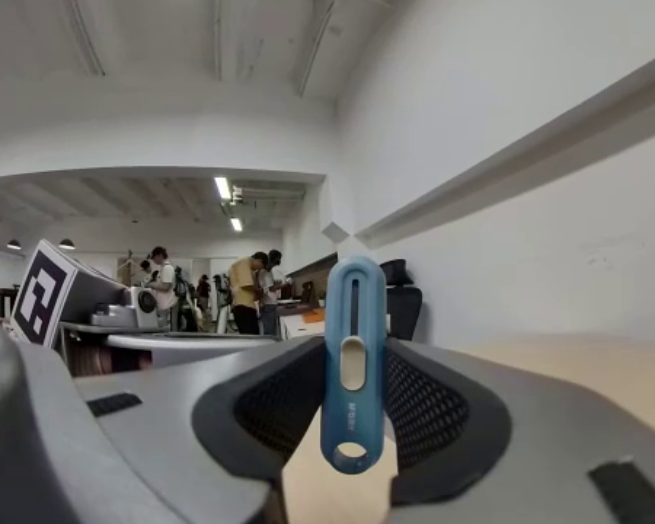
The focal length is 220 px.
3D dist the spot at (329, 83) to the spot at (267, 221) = 405 centimetres
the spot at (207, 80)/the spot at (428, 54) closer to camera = The spot at (428, 54)
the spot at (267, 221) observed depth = 555 centimetres
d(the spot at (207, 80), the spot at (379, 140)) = 201 centimetres
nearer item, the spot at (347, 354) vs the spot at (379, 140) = The spot at (347, 354)
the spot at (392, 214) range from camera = 138 centimetres
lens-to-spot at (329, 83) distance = 192 centimetres
